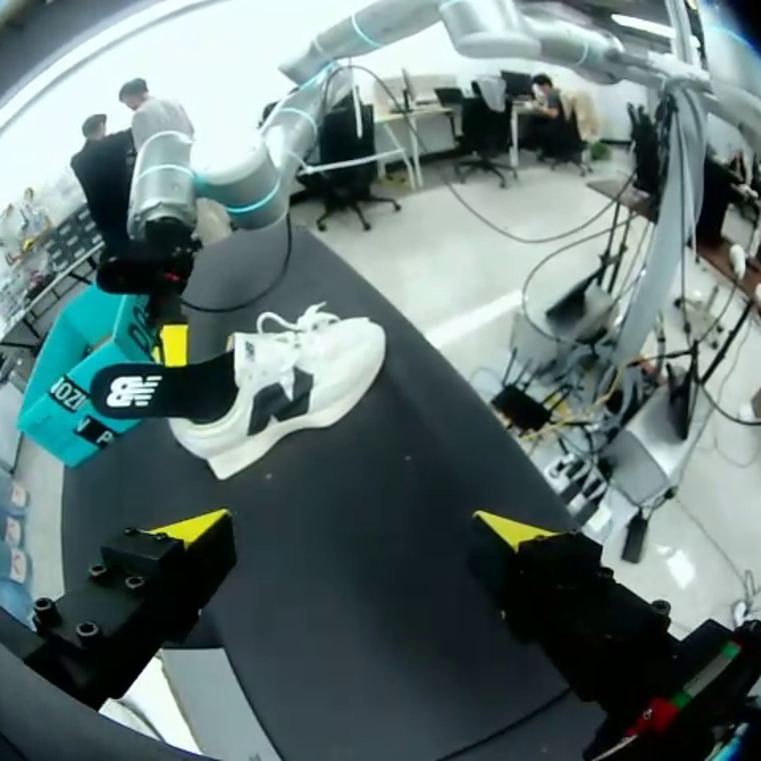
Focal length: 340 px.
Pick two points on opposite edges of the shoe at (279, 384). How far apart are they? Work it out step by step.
Physical span ~ 24.6 cm
Endpoints: (205, 459), (344, 320)
Apparent span = sqrt((344 - 205)**2 + (459 - 320)**2) = 197 px
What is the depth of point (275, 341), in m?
0.378
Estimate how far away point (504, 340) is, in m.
1.430
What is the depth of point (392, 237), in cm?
219.0
